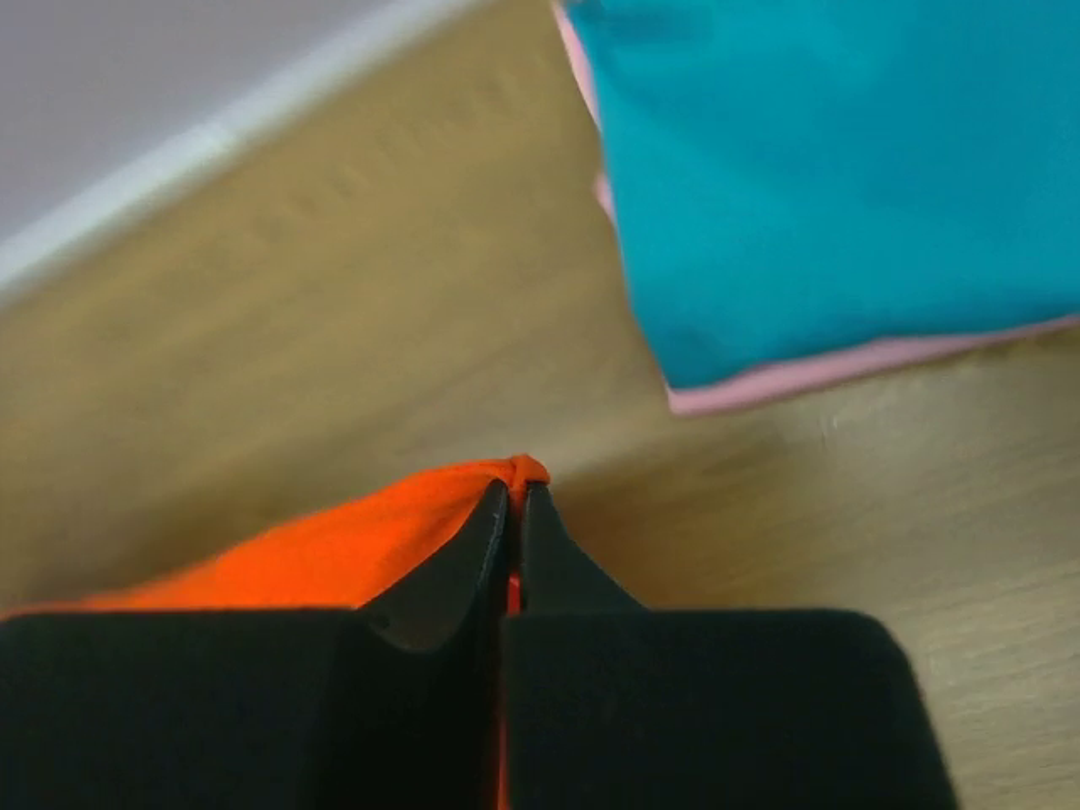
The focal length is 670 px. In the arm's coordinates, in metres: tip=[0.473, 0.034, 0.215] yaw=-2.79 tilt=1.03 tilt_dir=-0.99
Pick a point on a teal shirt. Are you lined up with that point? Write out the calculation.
Teal shirt: at (841, 172)
Where the gripper would land if lowered vertically: (673, 487)
Gap right in the image: about 0.081 m
Gap up in the image: about 0.113 m
Image right, in the arm's axes = (cos(yaw), sin(yaw)) = (cos(-2.79), sin(-2.79)) = (-0.939, -0.344)
Image up, in the arm's axes = (-sin(yaw), cos(yaw)) = (0.344, -0.939)
Move = gap right * image right + gap up * image up = 0.081 * (-0.939, -0.344) + 0.113 * (0.344, -0.939) = (-0.037, -0.134) m
New position = tip + move = (0.473, 0.034) + (-0.037, -0.134) = (0.436, -0.100) m
Distance to move = sqrt((-0.037)^2 + (-0.134)^2) = 0.139 m
Lined up (within 0.02 m)? 0.139 >= 0.02, so no
